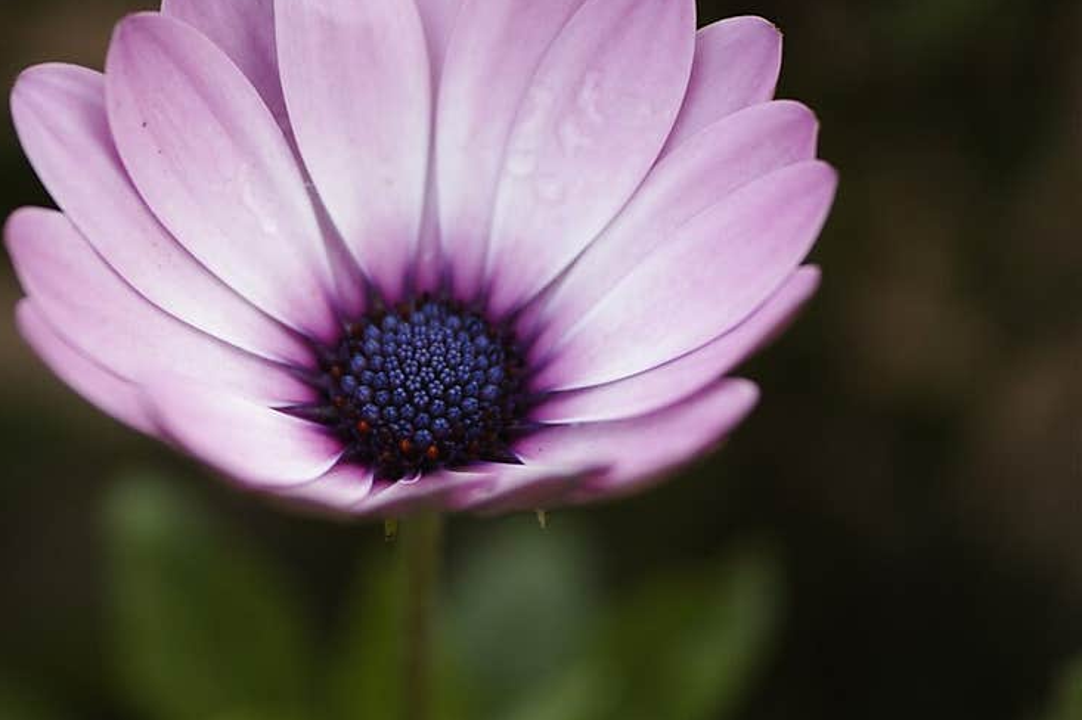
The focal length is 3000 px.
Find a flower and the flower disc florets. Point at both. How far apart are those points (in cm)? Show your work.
Flower: at (419, 207), depth ≈ 21.2 cm
Flower disc florets: at (424, 388), depth ≈ 20.9 cm
Offset in the image plane ≈ 1.3 cm
Depth offset = 21.2 − 20.9 = 0.3 cm
Distance = √(offset in the image plane² + depth offset²) = √(1.3² + 0.3²) = 1.3 cm
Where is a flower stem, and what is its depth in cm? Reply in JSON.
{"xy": [412, 680], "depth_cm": 23.4}
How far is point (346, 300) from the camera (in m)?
0.214
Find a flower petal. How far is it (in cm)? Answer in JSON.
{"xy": [507, 62], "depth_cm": 20.2}
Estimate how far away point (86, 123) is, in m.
0.198
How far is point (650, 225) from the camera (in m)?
0.200
